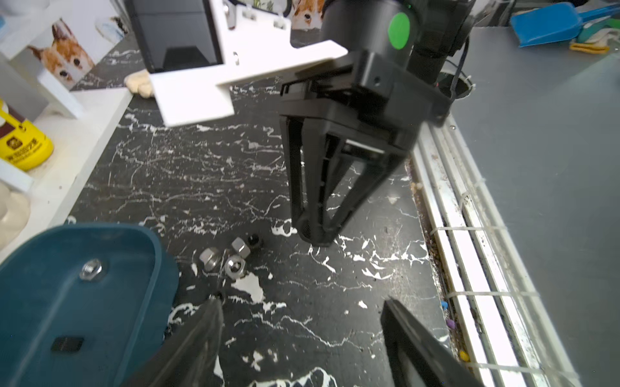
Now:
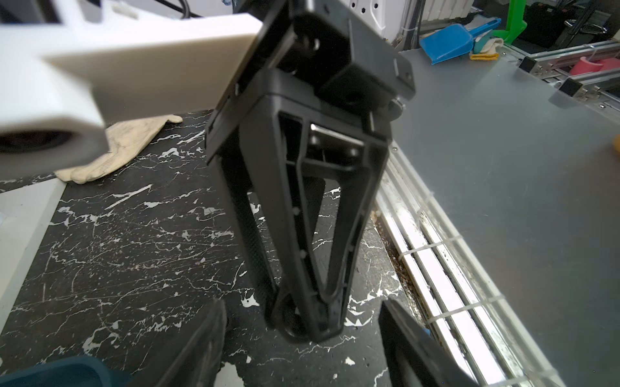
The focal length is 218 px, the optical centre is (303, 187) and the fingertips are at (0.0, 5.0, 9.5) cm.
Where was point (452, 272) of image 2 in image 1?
[486, 258]
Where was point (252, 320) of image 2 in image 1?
[278, 246]
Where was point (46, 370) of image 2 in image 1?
[114, 228]
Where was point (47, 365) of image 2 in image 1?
[114, 225]
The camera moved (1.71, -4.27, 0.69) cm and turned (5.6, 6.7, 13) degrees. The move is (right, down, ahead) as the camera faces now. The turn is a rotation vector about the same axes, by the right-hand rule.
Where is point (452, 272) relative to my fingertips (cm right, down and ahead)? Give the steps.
Match in image 1: (486, 258)
Lens distortion: small
Corrected for the turn = (486, 258) rotated by (-5.6, -6.7, -13) degrees = (463, 236)
Parallax in y = 236 − 272 = -36 px
Pixels from centre = 236 − 187 = 49 px
Depth = (focal length × move down − pixels from centre × move ahead) / parallax = (218 × (-4.27) − 49 × 0.69) / (-36) = (-930.86 − 33.81) / (-36) = -964.67 / (-36) = 26.8 cm
Right of the camera ≈ 18.4 cm
Down from the camera ≈ 9.8 cm
From the fingertips = (right, down, depth) − fingertips = (18.4, 9.8, 26.8) − (0.0, 5.0, 9.5) = (18.4, 4.8, 17.3) cm
Between the fingers? no
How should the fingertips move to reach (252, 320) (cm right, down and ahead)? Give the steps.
Match in image 1: (278, 246)
Lens distortion: small, but non-square pixels can throw off triangulation
Estimated depth ≈ 26.0 cm
Right of the camera ≈ -6.1 cm
Down from the camera ≈ 14.9 cm
From the fingertips = (right, down, depth) − fingertips = (-6.1, 14.9, 26.0) − (0.0, 5.0, 9.5) = (-6.1, 9.9, 16.5) cm
Between the fingers? no
